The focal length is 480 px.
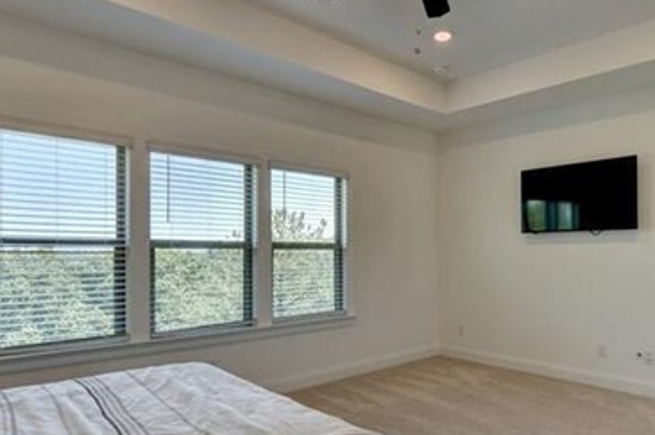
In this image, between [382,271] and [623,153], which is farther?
[382,271]

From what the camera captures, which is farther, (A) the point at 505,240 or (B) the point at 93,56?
(A) the point at 505,240

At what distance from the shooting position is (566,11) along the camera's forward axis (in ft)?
11.2

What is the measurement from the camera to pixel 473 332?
208 inches

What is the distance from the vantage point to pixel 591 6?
3.31m

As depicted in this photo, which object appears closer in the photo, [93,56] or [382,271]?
[93,56]

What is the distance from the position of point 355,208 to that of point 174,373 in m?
2.97

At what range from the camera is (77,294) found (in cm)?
349

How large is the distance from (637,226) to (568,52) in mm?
1614

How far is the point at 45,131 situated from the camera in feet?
11.2

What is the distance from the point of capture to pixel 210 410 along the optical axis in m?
1.79

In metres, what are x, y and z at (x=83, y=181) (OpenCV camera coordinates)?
(-1.63, -0.22, 3.57)

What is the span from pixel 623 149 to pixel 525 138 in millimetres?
1008

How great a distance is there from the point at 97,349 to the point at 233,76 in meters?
2.34

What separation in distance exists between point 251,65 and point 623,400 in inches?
160

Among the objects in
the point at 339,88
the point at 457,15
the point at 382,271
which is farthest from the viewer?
the point at 382,271

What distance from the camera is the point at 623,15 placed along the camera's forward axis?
3401 mm

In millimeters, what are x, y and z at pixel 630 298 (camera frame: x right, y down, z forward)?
(2724, 720, 3973)

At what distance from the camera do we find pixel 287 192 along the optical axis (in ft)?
15.0

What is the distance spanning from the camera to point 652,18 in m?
3.41

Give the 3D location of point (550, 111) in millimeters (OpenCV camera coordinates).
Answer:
(2241, -1041, 4678)

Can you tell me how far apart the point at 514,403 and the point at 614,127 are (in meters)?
2.62

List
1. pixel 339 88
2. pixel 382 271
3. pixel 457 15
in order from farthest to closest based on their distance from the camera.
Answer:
pixel 382 271 > pixel 339 88 > pixel 457 15
